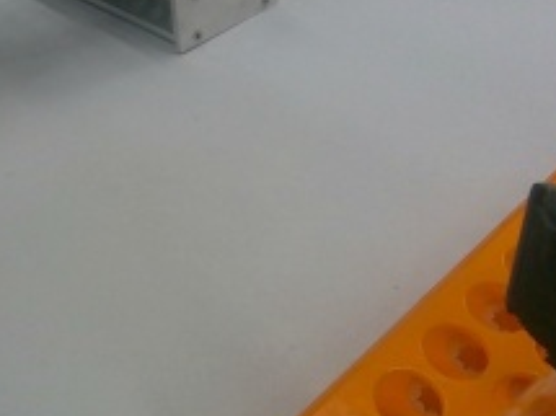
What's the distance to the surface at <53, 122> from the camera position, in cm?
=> 33.1 cm.
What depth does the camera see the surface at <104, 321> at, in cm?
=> 23.2 cm.
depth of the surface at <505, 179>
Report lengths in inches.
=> 11.7 in.
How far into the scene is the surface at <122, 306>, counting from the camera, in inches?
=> 9.4 in.
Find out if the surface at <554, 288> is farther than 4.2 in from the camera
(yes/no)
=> No.
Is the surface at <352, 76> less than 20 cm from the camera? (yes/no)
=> No.
